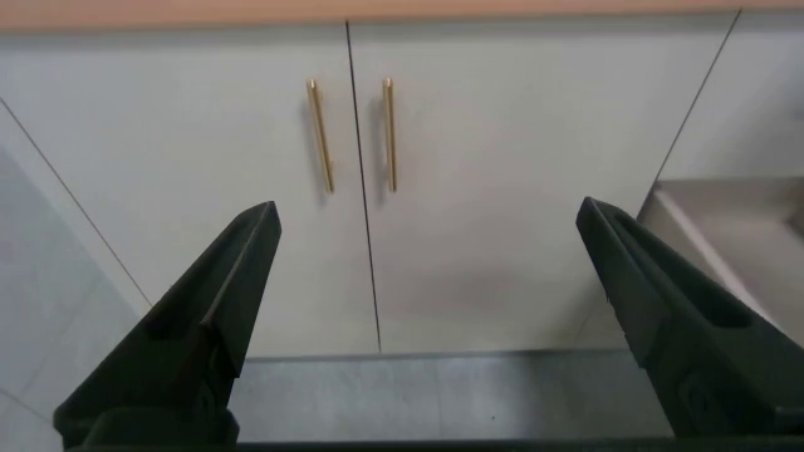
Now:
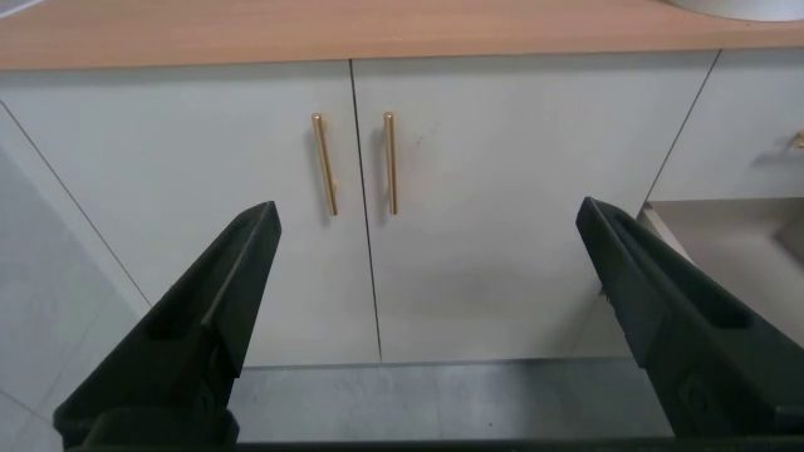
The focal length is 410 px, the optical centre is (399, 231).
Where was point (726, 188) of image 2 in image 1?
[741, 166]
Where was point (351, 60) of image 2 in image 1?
[347, 21]
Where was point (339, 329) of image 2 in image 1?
[337, 318]
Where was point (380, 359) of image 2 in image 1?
[379, 350]
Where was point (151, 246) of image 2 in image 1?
[139, 228]
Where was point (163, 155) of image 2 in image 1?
[150, 127]
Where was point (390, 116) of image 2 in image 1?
[389, 83]
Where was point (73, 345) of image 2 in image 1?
[57, 331]
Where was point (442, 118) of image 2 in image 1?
[444, 87]
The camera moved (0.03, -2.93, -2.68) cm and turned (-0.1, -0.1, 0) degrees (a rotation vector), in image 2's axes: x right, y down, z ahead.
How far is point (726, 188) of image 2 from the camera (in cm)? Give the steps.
Match in image 1: (741, 166)
Lens distortion: small
Corrected for the turn = (741, 166) rotated by (0.1, 0.1, 0) degrees = (742, 165)
Shift in y = 165 − 188 = -23 px
Pixels from centre = 165 − 231 = -66 px
Depth = (focal length × move down − pixels from centre × move ahead) ÷ shift = (410 × (-2.93) − (-66) × (-2.68)) ÷ (-23) = (-1201.3 − 176.88) ÷ (-23) = -1378.18 ÷ (-23) = 59.9 cm
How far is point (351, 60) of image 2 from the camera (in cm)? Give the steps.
Match in image 1: (347, 21)
Lens distortion: small
Corrected for the turn = (347, 21) rotated by (0.1, 0.1, 0) degrees = (348, 20)
Shift in y = 20 − 60 = -40 px
Pixels from centre = 20 − 231 = -211 px
Depth = (focal length × move down − pixels from centre × move ahead) ÷ shift = (410 × (-2.93) − (-211) × (-2.68)) ÷ (-40) = (-1201.3 − 565.48) ÷ (-40) = -1766.78 ÷ (-40) = 44.2 cm
